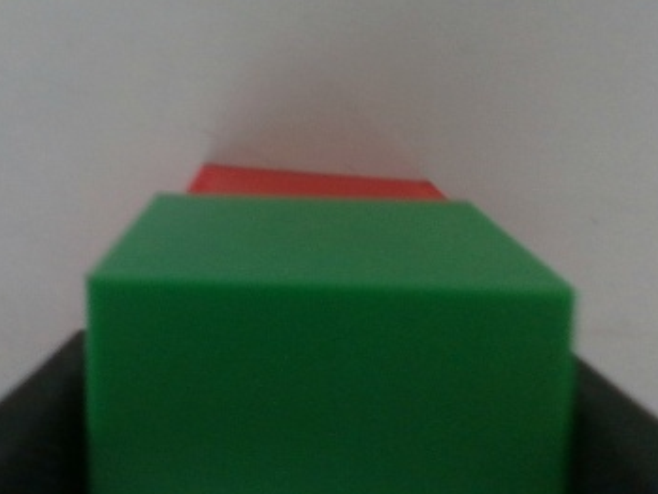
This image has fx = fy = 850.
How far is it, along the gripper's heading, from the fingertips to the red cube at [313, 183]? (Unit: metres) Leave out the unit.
0.069

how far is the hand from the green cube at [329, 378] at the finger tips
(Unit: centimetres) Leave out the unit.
2.9

